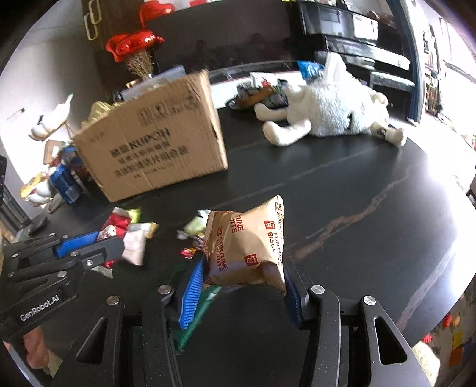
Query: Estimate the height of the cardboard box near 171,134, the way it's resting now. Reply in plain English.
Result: Its top is 14.7 centimeters up.
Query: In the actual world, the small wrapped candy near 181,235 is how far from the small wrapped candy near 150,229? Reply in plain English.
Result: Roughly 5.2 centimeters.
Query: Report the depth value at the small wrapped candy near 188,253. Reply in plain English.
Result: Roughly 19.3 centimeters from the viewpoint.
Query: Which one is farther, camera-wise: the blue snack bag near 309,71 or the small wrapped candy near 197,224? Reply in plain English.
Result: The blue snack bag, it's more distant.
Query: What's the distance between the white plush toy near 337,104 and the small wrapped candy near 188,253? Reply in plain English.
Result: Estimated: 33.9 centimeters.
